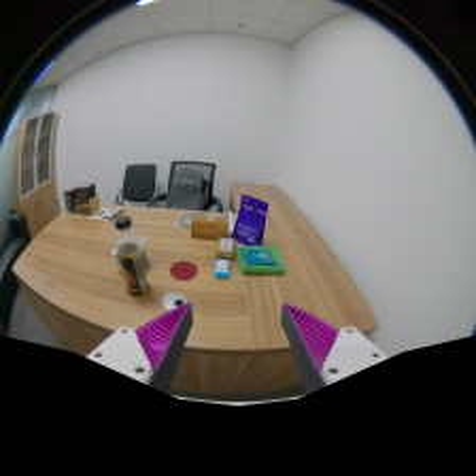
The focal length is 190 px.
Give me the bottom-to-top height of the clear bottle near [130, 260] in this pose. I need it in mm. I'd say 226 mm.
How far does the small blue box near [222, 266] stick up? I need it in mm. It stands 23 mm high.
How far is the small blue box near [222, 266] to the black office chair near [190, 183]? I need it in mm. About 1071 mm, straight-line.
